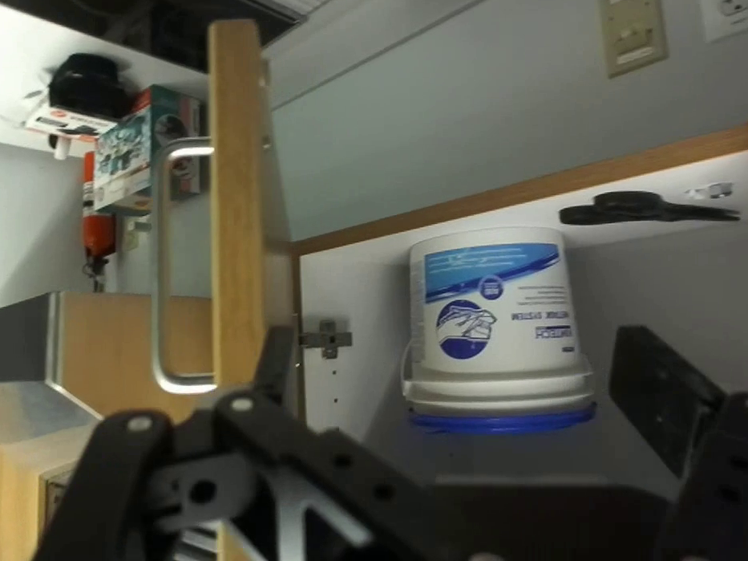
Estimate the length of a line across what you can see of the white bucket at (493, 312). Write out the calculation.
Real span ≈ 16.2 cm
Opposite edges: (410, 339), (576, 322)
Apparent span = sqrt((576 - 410)^2 + (339 - 322)^2) = 167 px
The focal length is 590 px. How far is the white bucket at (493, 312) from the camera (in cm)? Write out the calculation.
Depth = focal length * real span / apparent span = 590 * 16.2 / 167 = 57.2 cm
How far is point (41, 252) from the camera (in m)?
1.711
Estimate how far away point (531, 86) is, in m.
0.832
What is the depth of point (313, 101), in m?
1.172
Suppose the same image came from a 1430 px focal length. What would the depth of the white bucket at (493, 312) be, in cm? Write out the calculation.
Depth = focal length * real span / apparent span = 1430 * 16.2 / 167 = 138.7 cm
